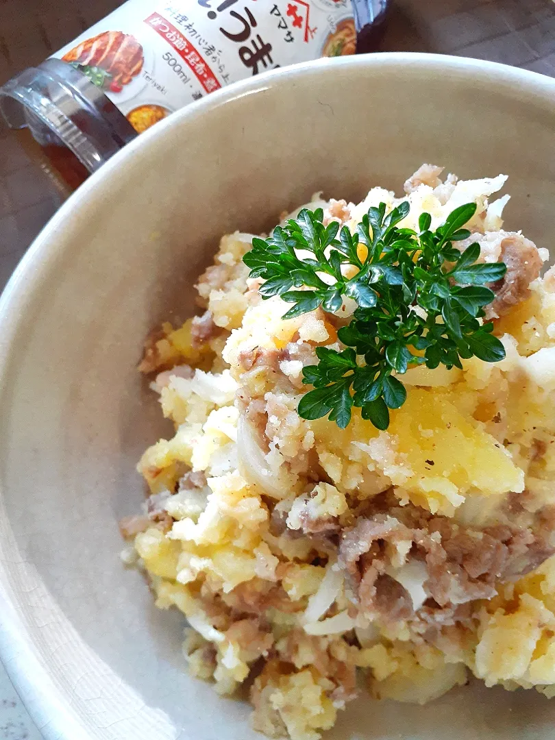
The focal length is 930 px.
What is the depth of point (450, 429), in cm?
22.4
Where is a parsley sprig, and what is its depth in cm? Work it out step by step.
Location: (388, 299)
Endpoints: (250, 275), (492, 325)
Size in the image = √((492 - 250)² + (325 - 275)²) = 247 px
True size ≈ 5.8 cm
Distance = focal length · true size / size in the image = 930 · 5.8 / 247 = 21.8 cm
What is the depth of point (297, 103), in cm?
29.0
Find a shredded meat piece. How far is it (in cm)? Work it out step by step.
Location: (515, 274)
Endpoints: (500, 315), (527, 239)
Size in the image = √((527 - 500)² + (315 - 239)²) = 81 px
True size ≈ 2.0 cm
Distance = focal length · true size / size in the image = 930 · 2.0 / 81 = 23.0 cm
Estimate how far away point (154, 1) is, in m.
0.305
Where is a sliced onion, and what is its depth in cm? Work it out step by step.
Location: (259, 464)
Endpoints: (237, 427), (282, 498)
Size in the image = √((282 - 237)² + (498 - 427)²) = 84 px
True size ≈ 2.2 cm
Distance = focal length · true size / size in the image = 930 · 2.2 / 84 = 24.4 cm
